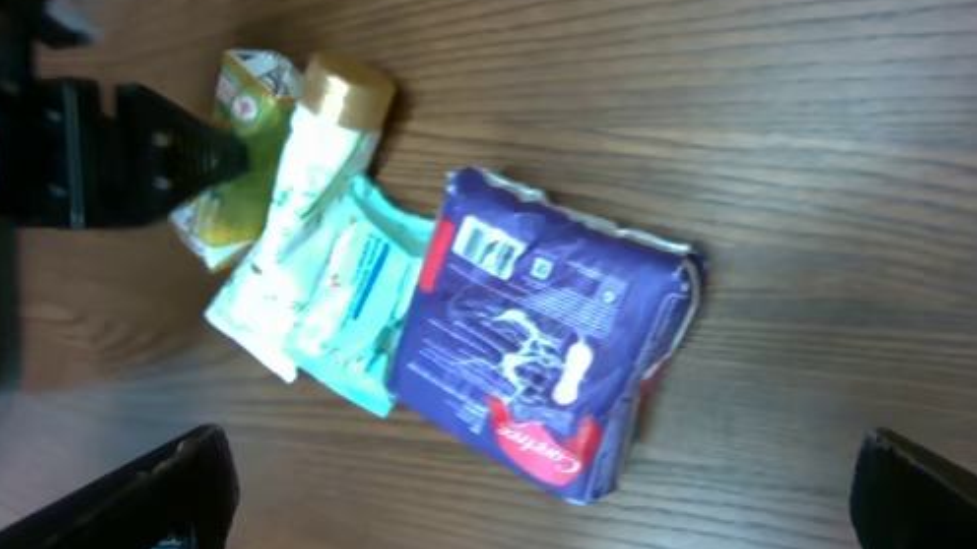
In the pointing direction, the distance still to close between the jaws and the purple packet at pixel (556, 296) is 0.174 m.
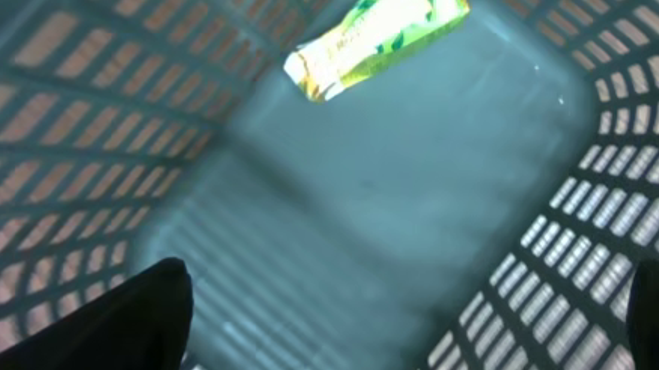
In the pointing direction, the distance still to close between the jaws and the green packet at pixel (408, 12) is 0.281 m.
